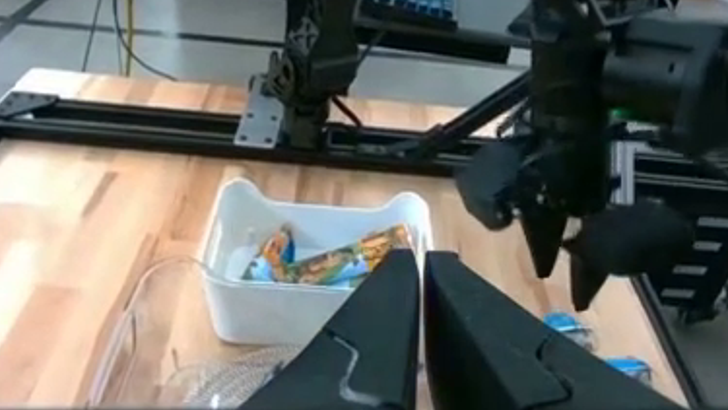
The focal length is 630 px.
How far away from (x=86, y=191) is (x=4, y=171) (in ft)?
0.323

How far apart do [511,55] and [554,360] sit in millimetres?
1004

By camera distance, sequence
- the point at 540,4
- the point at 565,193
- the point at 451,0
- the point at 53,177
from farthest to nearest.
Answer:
the point at 451,0 → the point at 53,177 → the point at 565,193 → the point at 540,4

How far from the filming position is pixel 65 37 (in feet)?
9.210

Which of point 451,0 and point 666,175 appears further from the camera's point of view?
point 451,0

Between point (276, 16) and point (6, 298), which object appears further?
point (276, 16)

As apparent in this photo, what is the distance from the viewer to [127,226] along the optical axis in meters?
0.648

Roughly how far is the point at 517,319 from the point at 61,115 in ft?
2.674

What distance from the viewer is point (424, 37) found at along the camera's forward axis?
99.0cm

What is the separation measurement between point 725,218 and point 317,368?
2.821ft

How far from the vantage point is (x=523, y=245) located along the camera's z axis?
0.691 metres

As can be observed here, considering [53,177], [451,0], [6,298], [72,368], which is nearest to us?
[72,368]

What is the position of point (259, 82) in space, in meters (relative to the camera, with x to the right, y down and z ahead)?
(-0.146, -0.171, 0.867)

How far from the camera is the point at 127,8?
4.307 ft

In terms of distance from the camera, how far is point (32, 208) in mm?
653

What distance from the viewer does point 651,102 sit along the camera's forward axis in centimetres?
36.5

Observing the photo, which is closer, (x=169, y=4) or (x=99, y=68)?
(x=99, y=68)

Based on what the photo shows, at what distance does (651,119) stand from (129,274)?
46.9cm

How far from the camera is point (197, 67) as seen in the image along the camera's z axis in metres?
2.716

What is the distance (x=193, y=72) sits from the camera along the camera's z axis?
8.726ft

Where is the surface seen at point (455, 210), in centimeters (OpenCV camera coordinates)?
(10.5, 0.6, 72.5)

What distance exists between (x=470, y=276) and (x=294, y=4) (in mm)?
961

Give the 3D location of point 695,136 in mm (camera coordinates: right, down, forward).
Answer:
(189, -39, 355)
